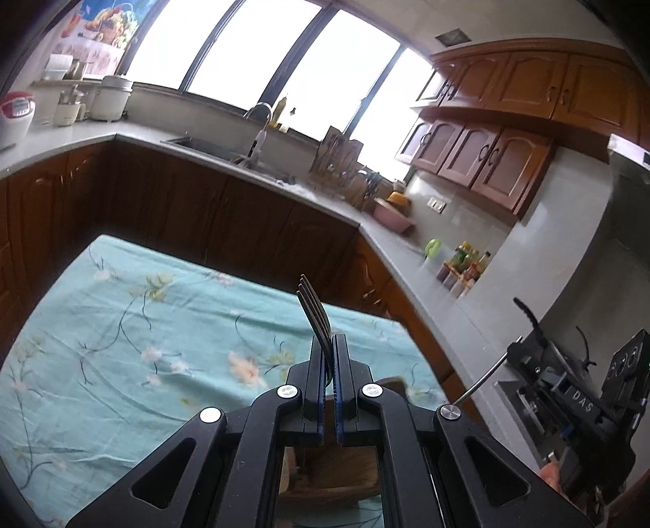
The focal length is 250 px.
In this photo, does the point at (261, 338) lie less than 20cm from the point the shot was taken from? No.
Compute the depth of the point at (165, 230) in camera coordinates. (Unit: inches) 47.7in.
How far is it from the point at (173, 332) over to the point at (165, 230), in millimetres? 1205mm.
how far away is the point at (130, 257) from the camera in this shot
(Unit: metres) 0.362m.
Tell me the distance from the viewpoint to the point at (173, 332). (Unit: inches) 12.1in.
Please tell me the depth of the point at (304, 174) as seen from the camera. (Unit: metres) 1.820m.
